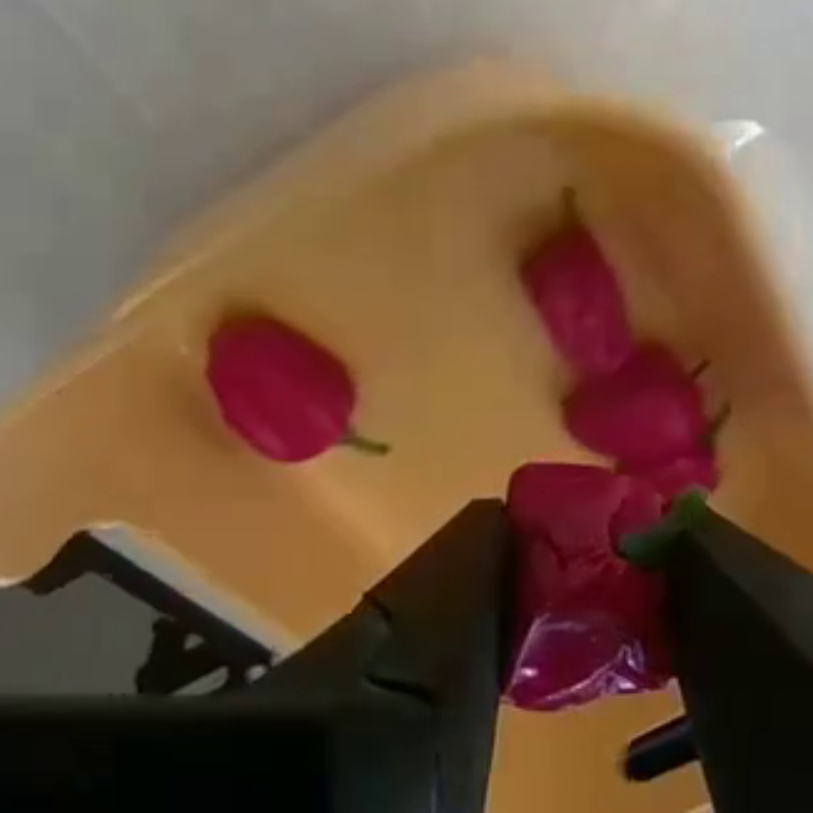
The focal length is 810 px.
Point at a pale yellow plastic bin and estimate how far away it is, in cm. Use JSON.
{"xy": [370, 243], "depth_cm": 20.2}
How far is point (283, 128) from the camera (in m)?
0.185
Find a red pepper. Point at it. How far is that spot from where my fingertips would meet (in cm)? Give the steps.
Where the fingertips would meet: pixel (591, 526), depth ≈ 10.9 cm
Red pepper: pixel (280, 382), depth ≈ 20.0 cm
Ahead = object depth − fingertip depth = 20.0 − 10.9 = 9.1 cm
Right of the fingertips ≈ -6.8 cm
Down from the fingertips ≈ -2.0 cm
Straight-line distance = √(ahead² + right² + down²) = √(9.1² + (-6.8)² + (-2.0)²) = 11.5 cm
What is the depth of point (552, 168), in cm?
19.5
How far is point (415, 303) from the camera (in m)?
0.215
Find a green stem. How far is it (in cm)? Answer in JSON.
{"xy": [365, 445], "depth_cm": 23.8}
